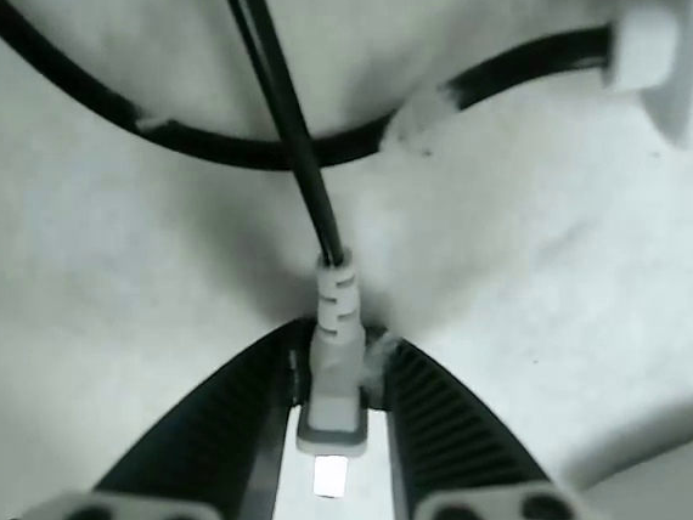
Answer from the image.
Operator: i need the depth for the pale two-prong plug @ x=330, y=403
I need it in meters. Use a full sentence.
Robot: The depth of the pale two-prong plug @ x=330, y=403 is 0.109 m.
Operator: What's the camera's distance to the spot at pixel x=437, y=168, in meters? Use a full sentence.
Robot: The camera sees the spot at pixel x=437, y=168 at a depth of 0.089 m.
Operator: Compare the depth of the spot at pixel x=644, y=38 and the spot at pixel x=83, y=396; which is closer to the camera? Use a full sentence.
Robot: The nearer to the camera, of the spot at pixel x=644, y=38 and the spot at pixel x=83, y=396, is the spot at pixel x=644, y=38.
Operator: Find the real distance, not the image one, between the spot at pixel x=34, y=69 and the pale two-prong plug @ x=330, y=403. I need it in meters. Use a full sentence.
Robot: The segment joining the spot at pixel x=34, y=69 and the pale two-prong plug @ x=330, y=403 has a length of 0.078 m.
